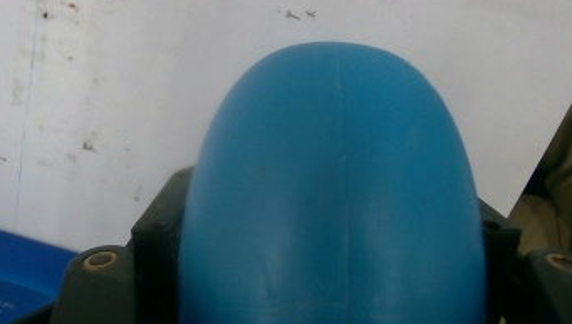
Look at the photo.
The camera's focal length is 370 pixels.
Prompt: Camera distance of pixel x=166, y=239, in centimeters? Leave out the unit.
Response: 7.5

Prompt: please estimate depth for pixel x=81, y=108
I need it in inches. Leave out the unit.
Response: 8.3

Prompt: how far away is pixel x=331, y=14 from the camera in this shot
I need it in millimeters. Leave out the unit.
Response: 196

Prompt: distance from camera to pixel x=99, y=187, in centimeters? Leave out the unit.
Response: 22.5

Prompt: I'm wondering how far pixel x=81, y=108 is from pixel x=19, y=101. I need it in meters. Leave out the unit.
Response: 0.039

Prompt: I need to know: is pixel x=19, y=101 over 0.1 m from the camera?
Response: yep

